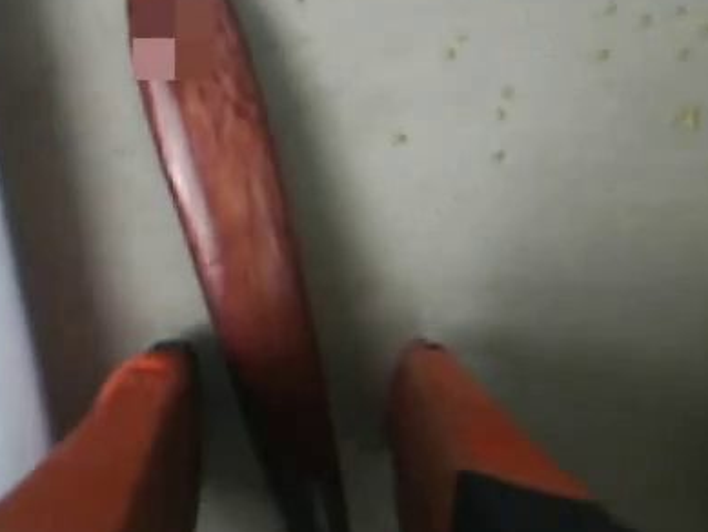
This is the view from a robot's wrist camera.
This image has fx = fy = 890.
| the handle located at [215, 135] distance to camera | 0.10 m |
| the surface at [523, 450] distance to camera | 0.09 m |
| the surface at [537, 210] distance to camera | 0.12 m |
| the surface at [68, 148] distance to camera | 0.11 m |
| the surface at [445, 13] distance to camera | 0.12 m |
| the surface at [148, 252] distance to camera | 0.12 m |
